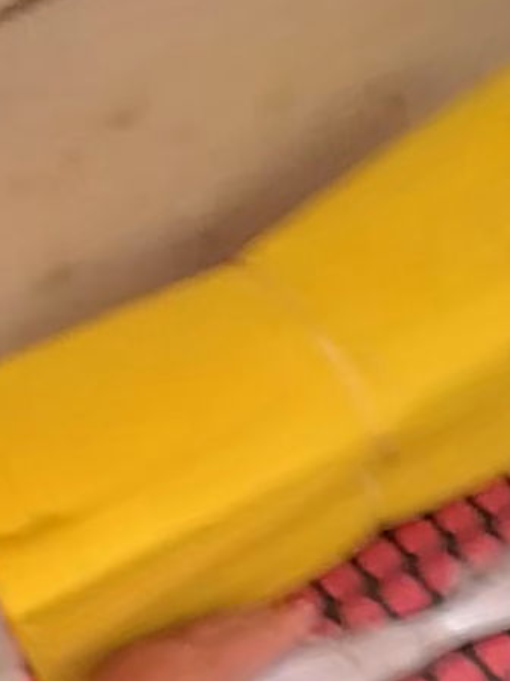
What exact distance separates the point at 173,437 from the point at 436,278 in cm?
14.7

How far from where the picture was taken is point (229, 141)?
0.54 m

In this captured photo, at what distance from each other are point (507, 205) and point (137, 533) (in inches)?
9.39

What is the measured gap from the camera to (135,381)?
45.4 cm

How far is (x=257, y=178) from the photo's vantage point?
57.4 centimetres

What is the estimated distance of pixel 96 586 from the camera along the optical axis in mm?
410

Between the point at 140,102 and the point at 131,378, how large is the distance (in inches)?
4.97

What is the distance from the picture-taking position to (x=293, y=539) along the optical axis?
1.567 ft

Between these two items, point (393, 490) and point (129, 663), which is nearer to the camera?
point (129, 663)

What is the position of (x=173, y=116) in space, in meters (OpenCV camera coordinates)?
(-0.039, -0.104, 0.504)

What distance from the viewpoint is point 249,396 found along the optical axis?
453 millimetres

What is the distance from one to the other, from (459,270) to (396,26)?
0.481ft

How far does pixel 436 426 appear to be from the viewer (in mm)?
499

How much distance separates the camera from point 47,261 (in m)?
0.52

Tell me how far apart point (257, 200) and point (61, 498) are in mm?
233

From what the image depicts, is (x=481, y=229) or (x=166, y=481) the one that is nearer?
(x=166, y=481)

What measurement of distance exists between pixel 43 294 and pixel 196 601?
17.8 cm

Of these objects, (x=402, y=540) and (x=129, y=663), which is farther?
(x=402, y=540)

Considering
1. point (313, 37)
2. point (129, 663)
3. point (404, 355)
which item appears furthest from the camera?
point (313, 37)

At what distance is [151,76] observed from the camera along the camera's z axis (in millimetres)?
475

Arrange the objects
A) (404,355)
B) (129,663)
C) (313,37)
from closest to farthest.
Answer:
(129,663)
(404,355)
(313,37)

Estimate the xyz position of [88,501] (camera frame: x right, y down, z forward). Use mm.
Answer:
(-69, 66, 418)

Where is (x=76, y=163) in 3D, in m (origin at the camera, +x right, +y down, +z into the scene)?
(-0.082, -0.080, 0.486)
